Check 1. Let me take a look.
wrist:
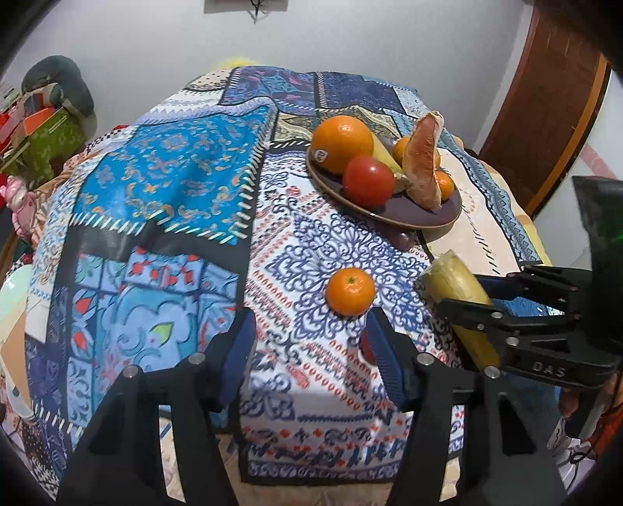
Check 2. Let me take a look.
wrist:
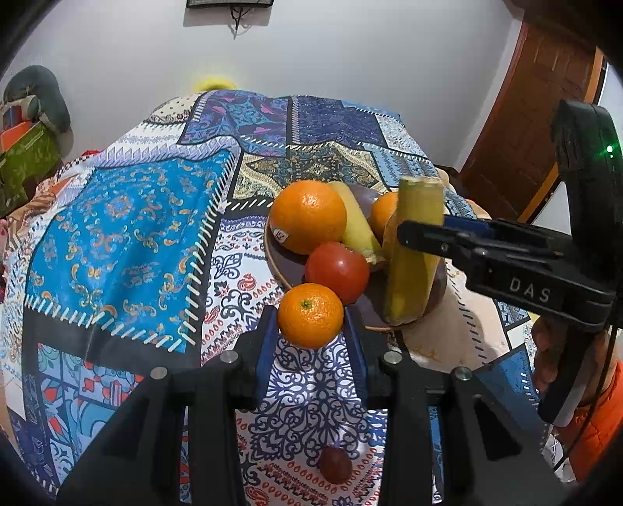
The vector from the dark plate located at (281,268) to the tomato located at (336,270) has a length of 50 mm.
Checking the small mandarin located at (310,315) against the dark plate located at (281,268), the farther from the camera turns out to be the dark plate.
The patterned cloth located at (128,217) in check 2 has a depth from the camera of 183 mm.
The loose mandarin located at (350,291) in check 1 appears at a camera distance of 154 mm.
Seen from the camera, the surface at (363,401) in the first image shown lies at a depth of 125 mm.
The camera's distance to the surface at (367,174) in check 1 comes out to 198 mm.
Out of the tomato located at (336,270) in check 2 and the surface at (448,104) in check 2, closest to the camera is the tomato located at (336,270) in check 2.
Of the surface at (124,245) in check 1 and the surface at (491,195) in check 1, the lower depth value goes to the surface at (124,245) in check 1.
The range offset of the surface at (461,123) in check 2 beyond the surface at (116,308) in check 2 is 1406 mm.
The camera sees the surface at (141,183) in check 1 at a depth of 189 mm.
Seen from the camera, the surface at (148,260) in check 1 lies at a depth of 145 mm.
